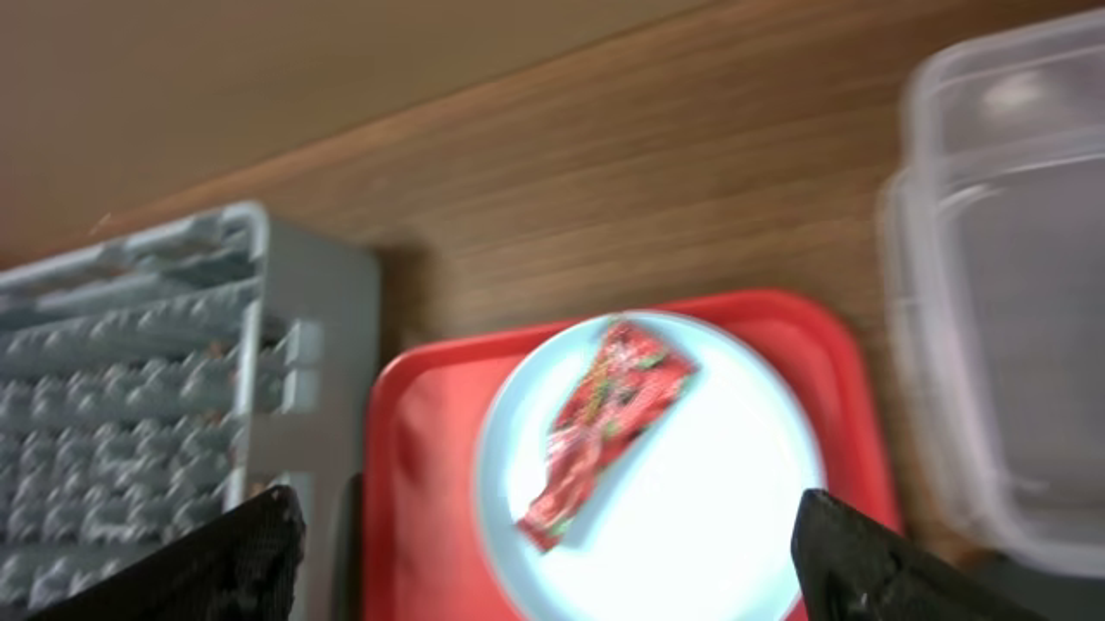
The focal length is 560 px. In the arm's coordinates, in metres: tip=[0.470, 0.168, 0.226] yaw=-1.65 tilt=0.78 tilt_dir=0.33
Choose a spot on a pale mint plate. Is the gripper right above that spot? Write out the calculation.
Pale mint plate: at (674, 551)
Going straight down, the gripper lands at: (701, 481)
Offset right in the image ≈ -0.017 m
Offset up in the image ≈ -0.036 m
Image right, in the arm's axes = (cos(yaw), sin(yaw)) = (cos(-1.65), sin(-1.65)) = (-0.079, -0.997)
Image up, in the arm's axes = (-sin(yaw), cos(yaw)) = (0.997, -0.079)
Move = offset right · image right + offset up · image up = -0.017 · (-0.079, -0.997) + (-0.036) · (0.997, -0.079) = (-0.035, 0.020) m
New position = tip + move = (0.470, 0.168) + (-0.035, 0.020) = (0.435, 0.188) m
Length of the move = √((-0.035)² + 0.020²) = 0.040 m
Lined up (within 0.02 m)? 0.040 ≥ 0.02, so no
